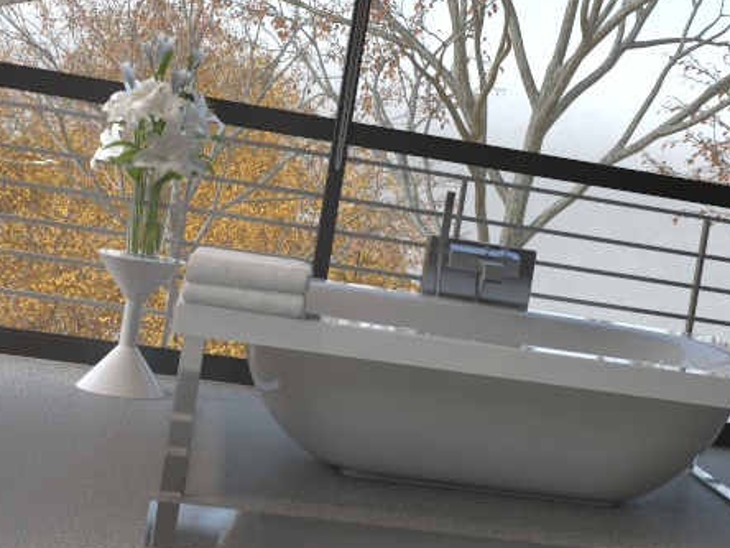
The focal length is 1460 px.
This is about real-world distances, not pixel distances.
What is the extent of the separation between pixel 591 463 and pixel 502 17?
3728 millimetres

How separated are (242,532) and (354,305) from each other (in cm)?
151

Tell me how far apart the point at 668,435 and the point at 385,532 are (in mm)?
975

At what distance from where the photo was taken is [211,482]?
409 cm

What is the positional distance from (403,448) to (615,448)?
0.62 metres

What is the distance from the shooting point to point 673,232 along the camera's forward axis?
298 inches

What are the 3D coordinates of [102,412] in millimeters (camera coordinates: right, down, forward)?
(-838, 445, 4861)

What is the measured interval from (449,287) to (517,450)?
113cm

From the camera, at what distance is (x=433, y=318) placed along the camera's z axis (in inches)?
199

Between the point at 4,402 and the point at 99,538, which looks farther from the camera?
the point at 4,402

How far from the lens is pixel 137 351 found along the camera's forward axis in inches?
208

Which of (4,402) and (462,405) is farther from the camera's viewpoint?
(4,402)

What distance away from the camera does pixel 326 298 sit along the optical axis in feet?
16.4

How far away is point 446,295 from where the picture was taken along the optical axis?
5.29 m

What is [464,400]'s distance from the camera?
4.17 meters

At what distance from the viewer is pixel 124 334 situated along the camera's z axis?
207 inches

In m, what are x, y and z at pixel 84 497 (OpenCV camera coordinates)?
(-0.69, 0.55, 3.75)

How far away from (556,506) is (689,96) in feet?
12.5

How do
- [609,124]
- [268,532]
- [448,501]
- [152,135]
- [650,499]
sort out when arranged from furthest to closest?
[609,124] > [152,135] > [650,499] > [448,501] > [268,532]

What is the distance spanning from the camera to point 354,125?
574cm

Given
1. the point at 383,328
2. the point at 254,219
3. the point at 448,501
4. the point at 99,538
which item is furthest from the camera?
the point at 254,219

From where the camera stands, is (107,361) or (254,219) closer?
(107,361)

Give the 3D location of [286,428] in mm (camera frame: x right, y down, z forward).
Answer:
(-226, 458, 4396)
